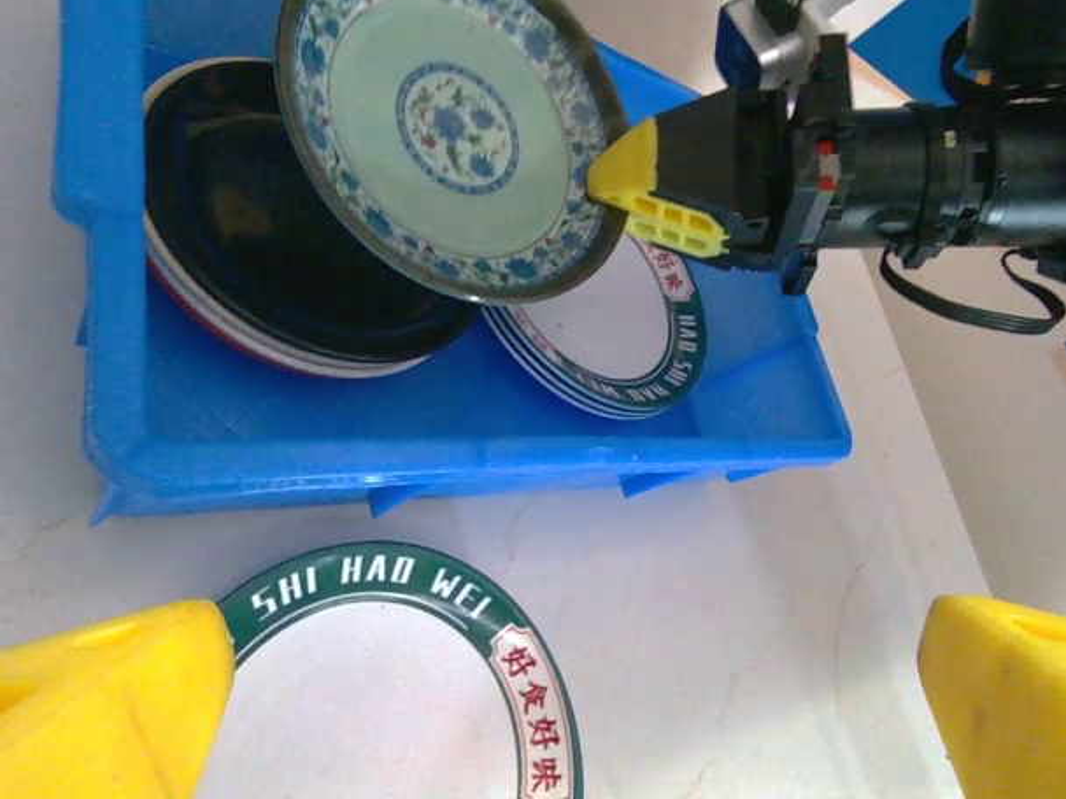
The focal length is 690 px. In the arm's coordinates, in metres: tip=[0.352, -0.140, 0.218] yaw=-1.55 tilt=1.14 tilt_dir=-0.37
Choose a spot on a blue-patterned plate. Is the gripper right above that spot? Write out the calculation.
Blue-patterned plate: at (447, 125)
Where the gripper would land: (194, 731)
Error right in the image ≈ 0.014 m
Error up in the image ≈ 0.209 m
Image right, in the arm's axes = (cos(yaw), sin(yaw)) = (cos(-1.55), sin(-1.55)) = (0.021, -1.000)
Image up, in the arm's axes = (-sin(yaw), cos(yaw)) = (1.000, 0.021)
Move = error right * image right + error up * image up = 0.014 * (0.021, -1.000) + 0.209 * (1.000, 0.021) = (0.209, -0.010) m
Target = tip + move = (0.352, -0.140) + (0.209, -0.010) = (0.561, -0.150) m
Distance to move = sqrt(0.209^2 + (-0.010)^2) = 0.209 m
Lined up (within 0.02 m)? 0.209 >= 0.02, so no
